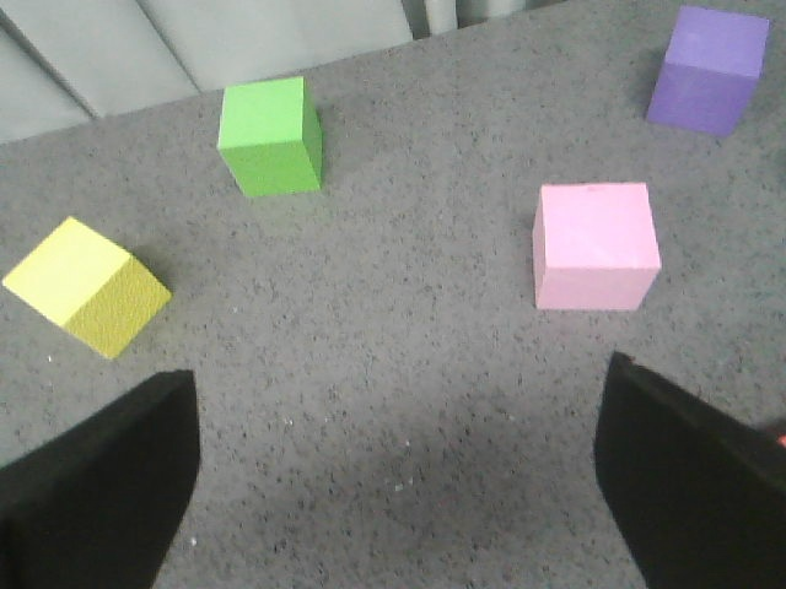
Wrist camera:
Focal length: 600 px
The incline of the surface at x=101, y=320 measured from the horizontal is 88°.
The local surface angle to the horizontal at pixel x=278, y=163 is 88°.
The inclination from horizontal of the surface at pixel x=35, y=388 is 0°.
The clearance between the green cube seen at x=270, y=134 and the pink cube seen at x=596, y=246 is 16.4 centimeters.
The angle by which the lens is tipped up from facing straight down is 28°.
